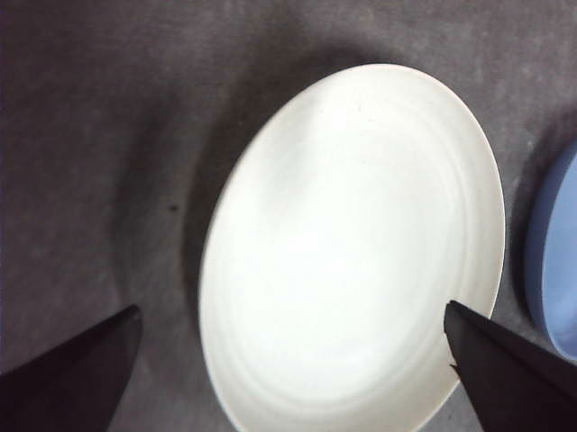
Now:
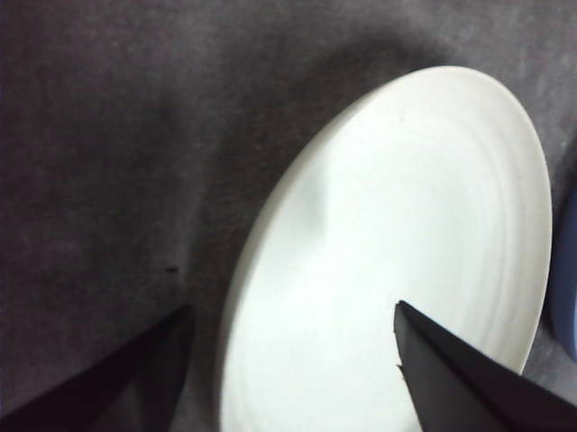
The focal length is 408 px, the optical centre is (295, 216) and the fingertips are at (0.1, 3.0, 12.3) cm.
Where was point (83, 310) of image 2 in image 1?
[110, 227]
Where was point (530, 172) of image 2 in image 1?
[480, 159]
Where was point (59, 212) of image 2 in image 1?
[97, 156]
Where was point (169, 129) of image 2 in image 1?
[175, 105]
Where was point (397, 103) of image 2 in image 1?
[352, 94]
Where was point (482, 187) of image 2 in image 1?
[440, 171]
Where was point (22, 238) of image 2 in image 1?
[72, 171]
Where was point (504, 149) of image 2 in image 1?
[455, 139]
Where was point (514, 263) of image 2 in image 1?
[475, 240]
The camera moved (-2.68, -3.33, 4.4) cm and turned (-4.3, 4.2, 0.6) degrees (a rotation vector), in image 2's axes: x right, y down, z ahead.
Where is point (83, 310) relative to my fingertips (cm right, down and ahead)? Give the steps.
Match in image 1: (110, 227)
Lens distortion: small
Corrected for the turn = (110, 227) rotated by (4.3, -4.2, -0.6) degrees = (72, 198)
Shift in y = 198 - 310 = -112 px
Pixels from centre = 198 - 216 = -18 px
Depth = (focal length * move down - pixels from centre * move ahead) / shift = (408 * (-3.33) - (-18) * 4.4) / (-112) = (-1358.64 - (-79.2)) / (-112) = -1279.44 / (-112) = 11.4 cm
Right of the camera = (x - centre x) * depth / focal length = (83 - 295) * 11.4 / 408 = -5.9 cm
Down from the camera = (y - centre y) * depth / focal length = (310 - 216) * 11.4 / 408 = 2.6 cm
From the fingertips = (right, down, depth) - fingertips = (-5.9, 2.6, 11.4) - (0.1, 3.0, 12.3) = (-6.0, -0.4, -0.9) cm
If I closed now, would that point be between the fingertips? no
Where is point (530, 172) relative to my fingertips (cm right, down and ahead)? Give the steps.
Match in image 1: (480, 159)
Lens distortion: small
Corrected for the turn = (480, 159) rotated by (4.3, -4.2, -0.6) degrees = (446, 128)
Shift in x = 446 - 530 = -84 px
Pixels from centre = 446 - 295 = 151 px
Depth = (focal length * move right - pixels from centre * move ahead) / shift = (408 * (-2.68) - 151 * 4.4) / (-84) = (-1093.44 - 664.4) / (-84) = -1757.84 / (-84) = 20.9 cm
Right of the camera = (x - centre x) * depth / focal length = (530 - 295) * 20.9 / 408 = 12.0 cm
Down from the camera = (y - centre y) * depth / focal length = (172 - 216) * 20.9 / 408 = -2.3 cm
From the fingertips = (right, down, depth) - fingertips = (12.0, -2.3, 20.9) - (0.1, 3.0, 12.3) = (11.9, -5.3, 8.6) cm
If I closed now, would that point be between the fingertips? no
